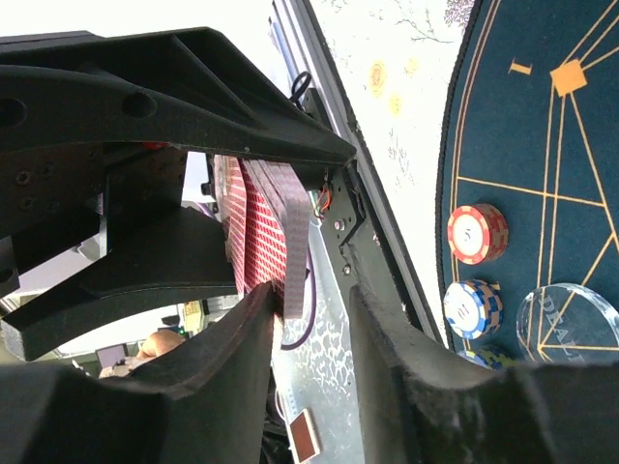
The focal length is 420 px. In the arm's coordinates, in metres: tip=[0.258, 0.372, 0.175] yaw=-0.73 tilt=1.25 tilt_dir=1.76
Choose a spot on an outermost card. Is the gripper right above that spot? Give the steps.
Outermost card: at (292, 237)
Going straight down, the gripper lands at: (613, 239)
Gap right in the picture ≈ 0.008 m (as if seen from straight overhead; perspective puts the point's pixel left of the landing spot)
Gap up in the picture ≈ 0.022 m
Picture right, in the arm's axes = (cos(yaw), sin(yaw)) = (cos(-0.73), sin(-0.73)) = (0.745, -0.667)
Picture up, in the arm's axes = (-sin(yaw), cos(yaw)) = (0.667, 0.745)
Move = gap right × picture right + gap up × picture up = 0.008 × (0.745, -0.667) + 0.022 × (0.667, 0.745) = (0.021, 0.011) m
Target = tip + move = (0.258, 0.372) + (0.021, 0.011) = (0.279, 0.383) m
Distance to move = √(0.021² + 0.011²) = 0.024 m
Lined up (within 0.02 m)? 0.024 ≥ 0.02, so no
